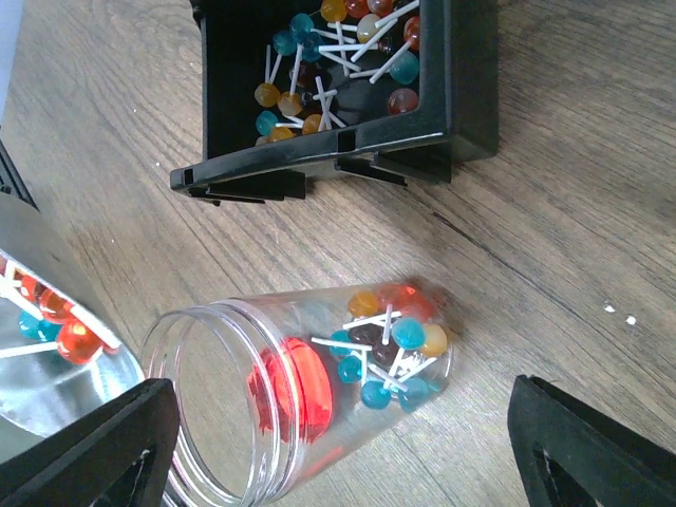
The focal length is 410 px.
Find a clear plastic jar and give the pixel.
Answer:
(264, 359)

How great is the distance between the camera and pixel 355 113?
22.1 cm

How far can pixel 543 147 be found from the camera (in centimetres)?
16.9

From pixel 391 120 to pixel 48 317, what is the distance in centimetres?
12.9

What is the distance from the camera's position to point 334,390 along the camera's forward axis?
0.128 meters

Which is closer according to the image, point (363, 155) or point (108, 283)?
point (363, 155)

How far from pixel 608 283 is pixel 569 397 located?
0.320 ft

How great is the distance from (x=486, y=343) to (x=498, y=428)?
37 millimetres

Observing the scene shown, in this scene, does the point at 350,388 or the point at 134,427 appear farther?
the point at 350,388

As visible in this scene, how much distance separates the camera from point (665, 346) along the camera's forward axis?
145 mm

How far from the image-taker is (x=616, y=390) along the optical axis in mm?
154

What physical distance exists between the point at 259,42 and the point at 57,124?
37.8 centimetres

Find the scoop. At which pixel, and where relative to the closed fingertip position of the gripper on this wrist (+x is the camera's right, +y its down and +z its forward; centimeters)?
(53, 359), offset (-9.5, 0.1, 4.0)

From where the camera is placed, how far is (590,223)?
15.9 centimetres

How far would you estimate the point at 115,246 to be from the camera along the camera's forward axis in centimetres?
40.5

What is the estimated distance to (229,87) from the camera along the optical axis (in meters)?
0.246

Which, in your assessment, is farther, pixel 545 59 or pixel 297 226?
pixel 297 226

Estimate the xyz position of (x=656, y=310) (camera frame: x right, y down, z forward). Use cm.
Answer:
(11.5, 2.0, 14.6)

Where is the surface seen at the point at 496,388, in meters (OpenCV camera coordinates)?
(0.071, 0.059, 0.181)
